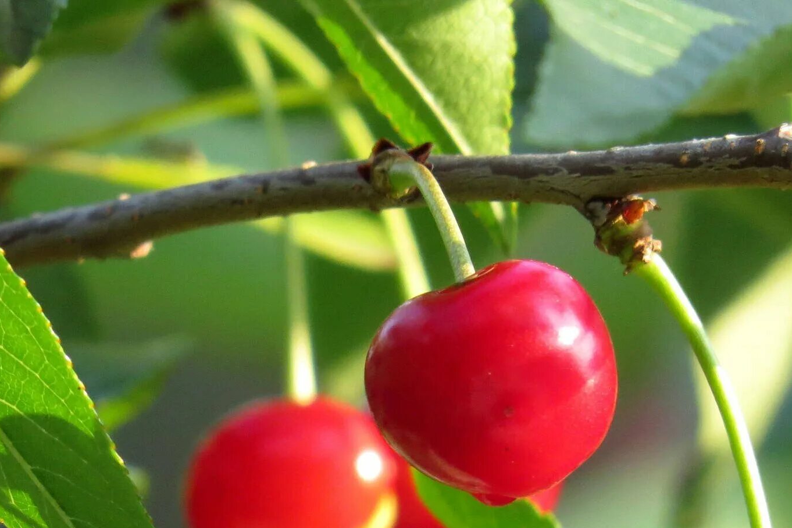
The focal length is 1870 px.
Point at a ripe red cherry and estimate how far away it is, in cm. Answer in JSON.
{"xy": [494, 381], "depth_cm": 12.6}
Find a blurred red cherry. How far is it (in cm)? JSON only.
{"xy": [288, 491], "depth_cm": 19.5}
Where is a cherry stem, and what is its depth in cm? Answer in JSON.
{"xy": [746, 475], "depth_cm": 13.7}
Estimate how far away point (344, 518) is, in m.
0.197
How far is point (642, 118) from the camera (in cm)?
10.7
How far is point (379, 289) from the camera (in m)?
0.253
